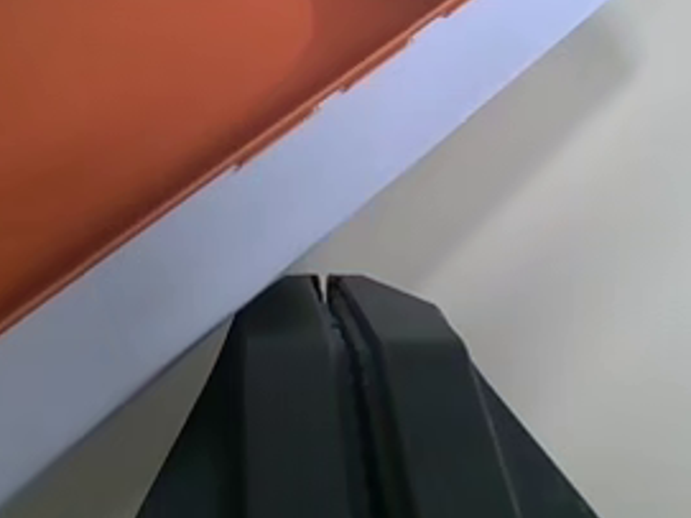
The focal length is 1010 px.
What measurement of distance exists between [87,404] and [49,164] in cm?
2.4

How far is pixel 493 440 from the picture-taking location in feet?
0.230

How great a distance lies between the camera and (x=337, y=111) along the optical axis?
0.090m

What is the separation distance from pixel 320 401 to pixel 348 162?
0.086 ft

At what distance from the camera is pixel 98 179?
0.089 meters

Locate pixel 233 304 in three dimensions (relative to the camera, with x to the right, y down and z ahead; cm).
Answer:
(-0.9, 0.4, 8.2)

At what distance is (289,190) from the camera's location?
86mm

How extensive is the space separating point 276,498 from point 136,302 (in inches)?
0.85

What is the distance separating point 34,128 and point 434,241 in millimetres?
58

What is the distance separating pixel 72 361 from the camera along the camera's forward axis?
0.245 feet

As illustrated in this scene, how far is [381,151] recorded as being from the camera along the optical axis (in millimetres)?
92

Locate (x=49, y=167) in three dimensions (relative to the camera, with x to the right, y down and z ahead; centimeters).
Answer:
(-2.6, -0.8, 8.7)

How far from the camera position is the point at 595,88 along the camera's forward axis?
15.3 centimetres

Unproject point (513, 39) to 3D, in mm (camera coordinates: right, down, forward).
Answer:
(17, -22, 104)

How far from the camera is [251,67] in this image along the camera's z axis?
0.327 ft

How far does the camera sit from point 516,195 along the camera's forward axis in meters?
0.139
